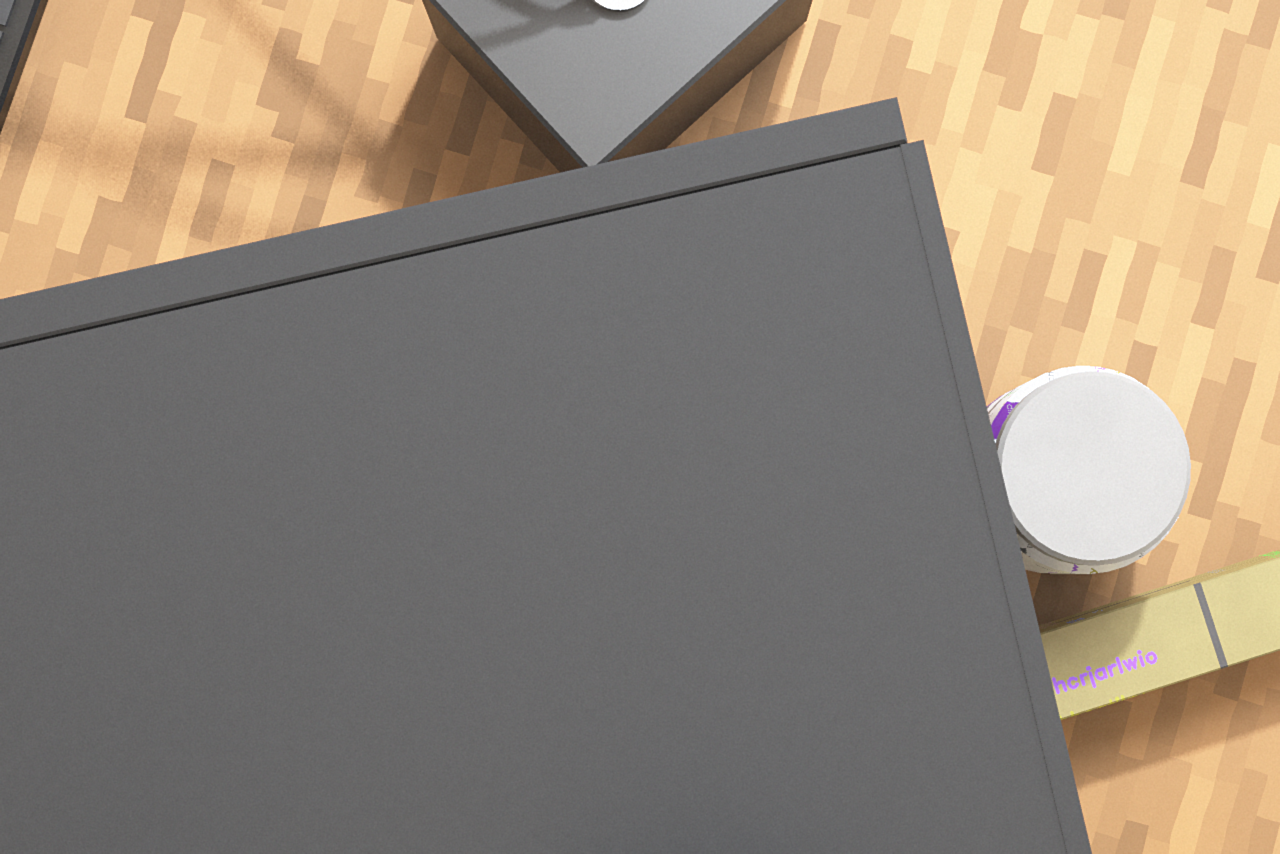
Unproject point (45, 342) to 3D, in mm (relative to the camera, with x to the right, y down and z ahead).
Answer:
(-176, -25, 707)

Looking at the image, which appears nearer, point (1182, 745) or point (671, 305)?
point (671, 305)

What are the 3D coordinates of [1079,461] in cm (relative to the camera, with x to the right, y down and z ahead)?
(17.3, 1.4, 94.0)

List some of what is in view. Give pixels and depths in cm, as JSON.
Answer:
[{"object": "jar", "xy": [1089, 469], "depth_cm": 94.0}]

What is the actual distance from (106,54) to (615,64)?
0.25m

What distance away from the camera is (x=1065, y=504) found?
0.94 meters

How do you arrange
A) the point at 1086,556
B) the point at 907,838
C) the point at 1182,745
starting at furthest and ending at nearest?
1. the point at 1182,745
2. the point at 1086,556
3. the point at 907,838

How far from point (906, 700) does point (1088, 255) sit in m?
0.40

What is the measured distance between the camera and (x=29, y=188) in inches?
41.53

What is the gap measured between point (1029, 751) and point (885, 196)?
6.66 inches

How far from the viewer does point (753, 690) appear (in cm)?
70.0

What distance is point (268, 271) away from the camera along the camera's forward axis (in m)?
0.71

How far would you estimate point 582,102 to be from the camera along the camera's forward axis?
958 millimetres

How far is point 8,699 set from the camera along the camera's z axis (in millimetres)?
701

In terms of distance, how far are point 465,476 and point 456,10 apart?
0.32 m

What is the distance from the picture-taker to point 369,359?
0.71 meters

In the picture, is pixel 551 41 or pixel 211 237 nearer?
pixel 551 41

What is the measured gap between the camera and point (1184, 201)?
105.3 centimetres
